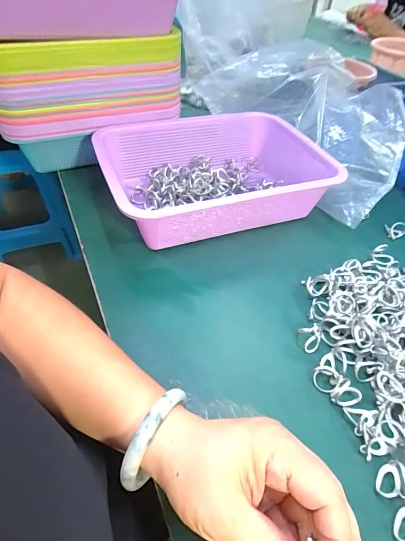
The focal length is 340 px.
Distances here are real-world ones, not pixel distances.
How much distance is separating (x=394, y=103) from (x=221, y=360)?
20.40 inches

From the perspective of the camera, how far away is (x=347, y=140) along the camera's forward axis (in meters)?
0.517

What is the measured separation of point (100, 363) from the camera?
24.9 cm

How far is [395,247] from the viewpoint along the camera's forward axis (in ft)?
1.567

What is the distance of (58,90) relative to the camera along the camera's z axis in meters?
0.438

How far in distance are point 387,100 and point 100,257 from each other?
0.552 m

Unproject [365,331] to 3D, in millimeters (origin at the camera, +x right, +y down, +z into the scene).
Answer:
(163, 61, 342)

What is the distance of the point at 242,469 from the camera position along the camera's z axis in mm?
182

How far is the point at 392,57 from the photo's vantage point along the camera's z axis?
927 mm

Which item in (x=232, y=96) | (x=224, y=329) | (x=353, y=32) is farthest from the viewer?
(x=353, y=32)

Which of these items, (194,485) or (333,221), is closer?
(194,485)

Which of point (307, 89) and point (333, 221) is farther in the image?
point (307, 89)

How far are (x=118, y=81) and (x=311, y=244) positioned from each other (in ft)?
1.126

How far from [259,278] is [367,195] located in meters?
0.220

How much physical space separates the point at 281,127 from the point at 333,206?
151 millimetres

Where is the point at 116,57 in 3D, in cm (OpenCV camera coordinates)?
(-10.9, -27.2, 43.6)

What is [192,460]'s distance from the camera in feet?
0.630

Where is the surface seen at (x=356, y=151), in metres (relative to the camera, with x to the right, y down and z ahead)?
(0.229, -0.178, 0.508)

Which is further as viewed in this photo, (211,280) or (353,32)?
(353,32)

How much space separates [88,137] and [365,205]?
41.1 centimetres

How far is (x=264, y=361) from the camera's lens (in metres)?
0.340

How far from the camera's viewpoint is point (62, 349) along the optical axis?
252mm

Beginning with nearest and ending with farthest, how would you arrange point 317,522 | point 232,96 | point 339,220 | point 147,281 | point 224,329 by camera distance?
1. point 317,522
2. point 224,329
3. point 147,281
4. point 339,220
5. point 232,96
